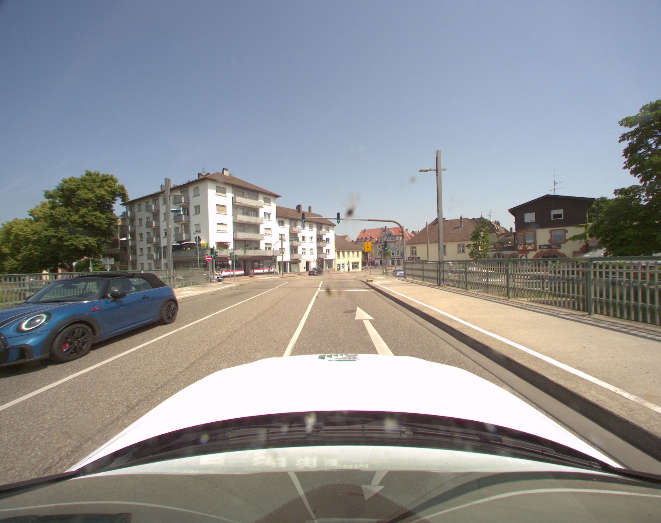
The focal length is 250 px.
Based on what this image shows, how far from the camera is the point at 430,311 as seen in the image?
6755mm

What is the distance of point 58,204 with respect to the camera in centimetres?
3992

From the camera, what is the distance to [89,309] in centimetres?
462

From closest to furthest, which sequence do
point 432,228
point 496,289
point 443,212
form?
point 496,289 → point 443,212 → point 432,228

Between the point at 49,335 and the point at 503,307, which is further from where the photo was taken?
the point at 503,307

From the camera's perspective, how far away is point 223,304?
9.98m

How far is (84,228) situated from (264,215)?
2991 centimetres

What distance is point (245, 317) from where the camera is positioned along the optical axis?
706 centimetres

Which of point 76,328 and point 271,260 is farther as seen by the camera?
point 271,260

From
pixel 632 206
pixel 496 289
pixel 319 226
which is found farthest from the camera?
pixel 319 226

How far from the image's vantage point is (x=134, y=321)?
18.2ft

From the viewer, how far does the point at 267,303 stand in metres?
9.46

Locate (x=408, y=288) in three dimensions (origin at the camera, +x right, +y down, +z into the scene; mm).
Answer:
(3740, 1411, 12619)

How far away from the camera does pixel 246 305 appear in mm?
9247

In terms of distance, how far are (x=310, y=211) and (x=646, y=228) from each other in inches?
2311

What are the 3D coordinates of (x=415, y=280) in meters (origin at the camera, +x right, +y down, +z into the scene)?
(5.60, 1.38, 17.29)

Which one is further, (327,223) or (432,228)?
(327,223)

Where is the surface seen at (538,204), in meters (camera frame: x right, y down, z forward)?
(30.04, -8.05, 36.49)

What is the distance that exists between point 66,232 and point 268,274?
3028 centimetres

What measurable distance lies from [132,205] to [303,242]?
3441cm

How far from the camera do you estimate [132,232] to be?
48.8 m

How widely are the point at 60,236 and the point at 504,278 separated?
5450 cm

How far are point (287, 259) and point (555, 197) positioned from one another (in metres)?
45.3
